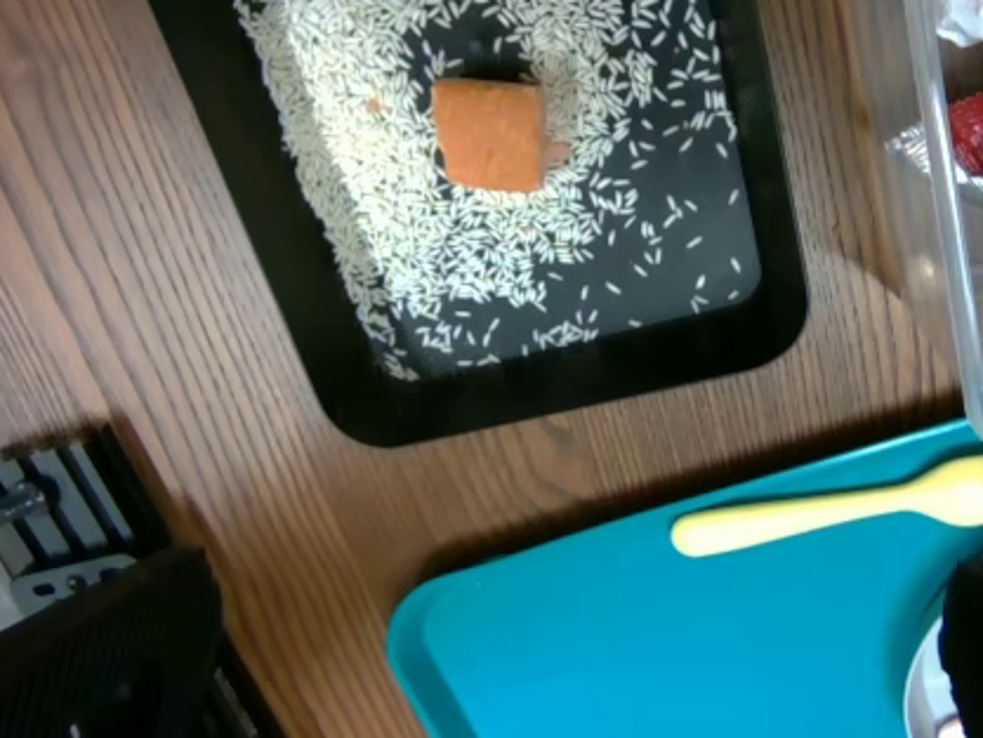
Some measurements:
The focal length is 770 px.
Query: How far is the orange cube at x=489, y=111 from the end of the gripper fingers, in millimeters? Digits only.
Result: 201
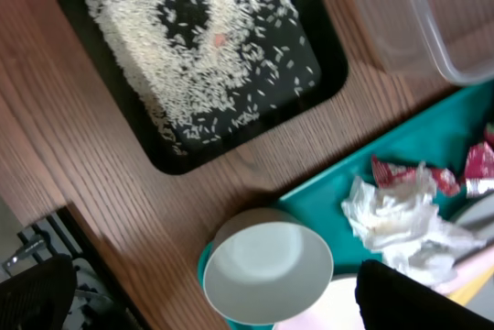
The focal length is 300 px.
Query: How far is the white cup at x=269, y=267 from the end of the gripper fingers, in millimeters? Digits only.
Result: 248
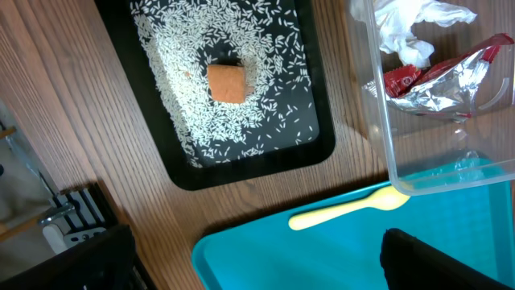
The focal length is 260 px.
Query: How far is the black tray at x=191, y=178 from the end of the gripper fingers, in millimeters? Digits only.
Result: 234
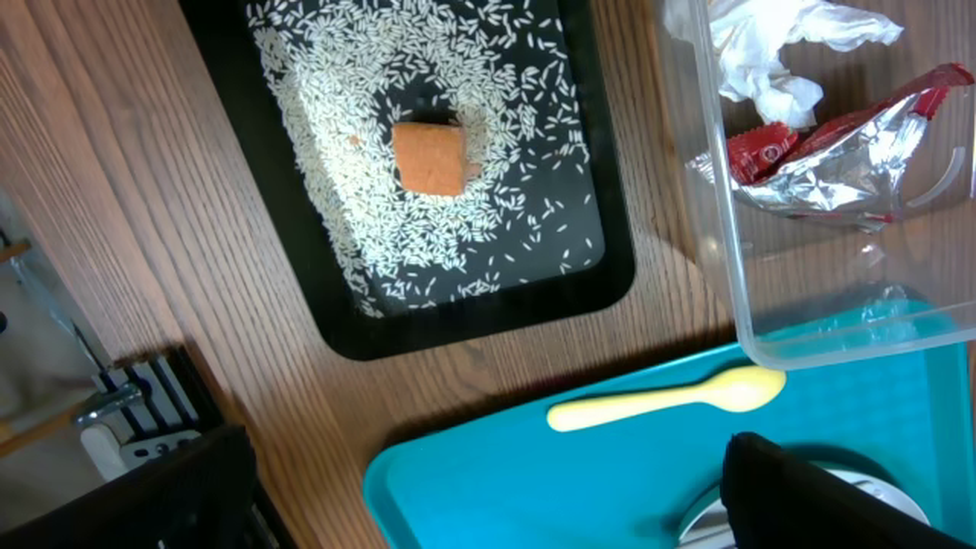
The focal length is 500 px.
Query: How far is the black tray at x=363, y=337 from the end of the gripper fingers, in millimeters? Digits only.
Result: 234
